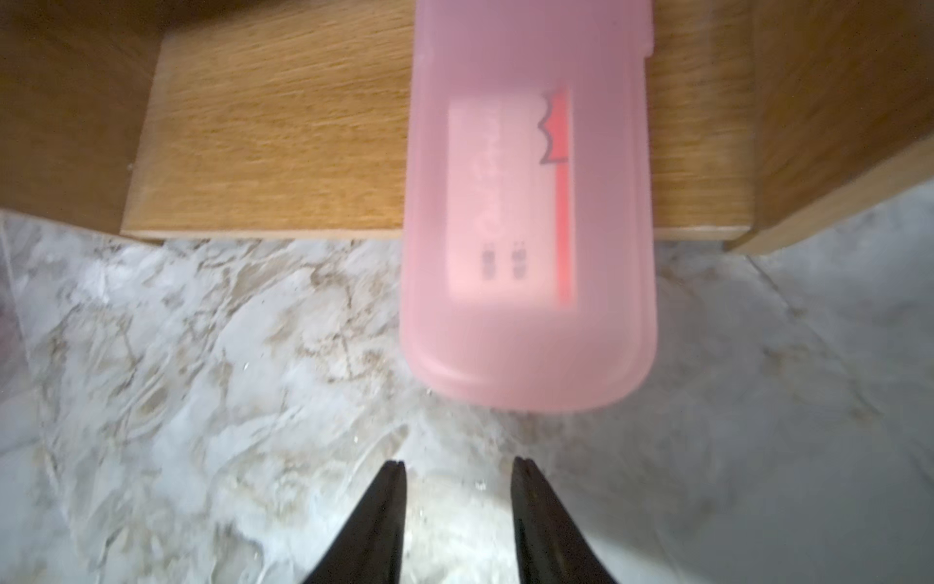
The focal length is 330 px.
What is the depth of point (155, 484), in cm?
18.3
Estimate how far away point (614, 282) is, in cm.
8.8
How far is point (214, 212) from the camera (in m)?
0.168
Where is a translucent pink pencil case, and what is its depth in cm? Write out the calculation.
Pixel: (527, 325)
Edge pixels: (405, 205), (650, 205)
Apparent span = 650 − 405 = 245 px
Actual span ≈ 7.4 cm
Depth = focal length × actual span ÷ apparent span = 330 × 7.4 ÷ 245 = 10.0 cm
